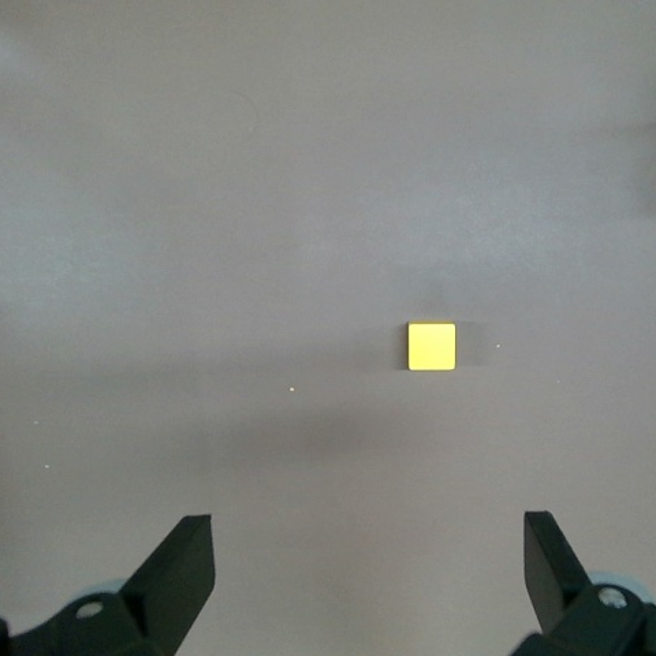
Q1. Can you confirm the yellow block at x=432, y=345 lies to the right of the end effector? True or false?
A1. True.

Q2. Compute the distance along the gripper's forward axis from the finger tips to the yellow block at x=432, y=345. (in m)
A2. 0.420

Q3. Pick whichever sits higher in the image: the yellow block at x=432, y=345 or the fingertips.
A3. The yellow block at x=432, y=345.

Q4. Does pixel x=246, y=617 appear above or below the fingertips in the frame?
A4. Below.

